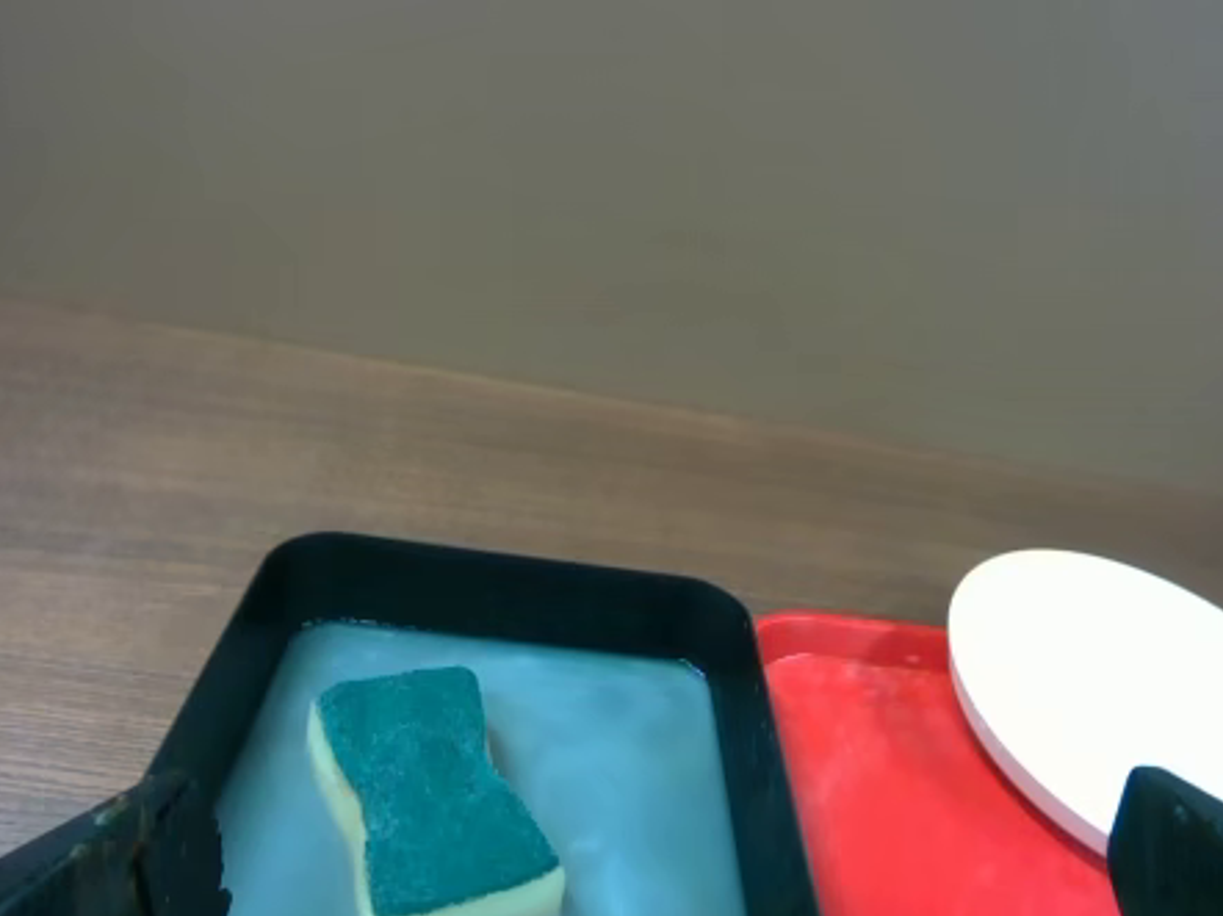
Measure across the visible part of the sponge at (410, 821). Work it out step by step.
Physical span ~ 5.1 cm
Edges: (344, 837), (517, 797)
Span in the image = sqrt((517 - 344)**2 + (837 - 797)**2) = 178 px
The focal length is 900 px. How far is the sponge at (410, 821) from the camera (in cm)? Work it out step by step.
Depth = focal length * physical span / span in the image = 900 * 5.1 / 178 = 25.8 cm
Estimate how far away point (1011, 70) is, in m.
0.518
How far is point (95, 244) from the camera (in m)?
0.550
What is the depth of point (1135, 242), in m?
0.574
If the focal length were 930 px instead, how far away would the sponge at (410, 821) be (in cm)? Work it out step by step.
Depth = focal length * physical span / span in the image = 930 * 5.1 / 178 = 26.6 cm
